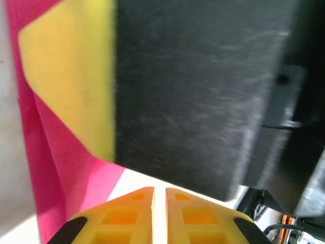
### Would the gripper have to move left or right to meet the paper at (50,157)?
Easy: left.

